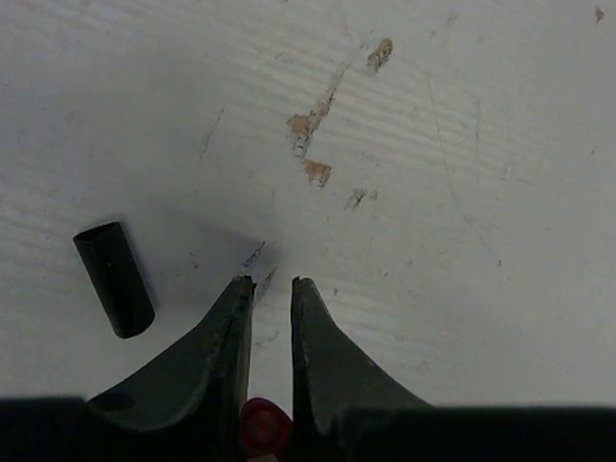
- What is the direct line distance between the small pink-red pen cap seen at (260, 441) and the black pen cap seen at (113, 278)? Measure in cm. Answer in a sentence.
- The Euclidean distance from the small pink-red pen cap seen at (260, 441) to the black pen cap seen at (113, 278) measures 7 cm.
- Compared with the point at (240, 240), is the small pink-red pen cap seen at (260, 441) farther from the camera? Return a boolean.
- false
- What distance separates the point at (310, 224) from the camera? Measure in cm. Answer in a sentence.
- The camera sees the point at (310, 224) at a depth of 16 cm.
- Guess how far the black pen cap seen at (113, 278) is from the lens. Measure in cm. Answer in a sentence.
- Seen from the camera, the black pen cap seen at (113, 278) lies at a depth of 15 cm.
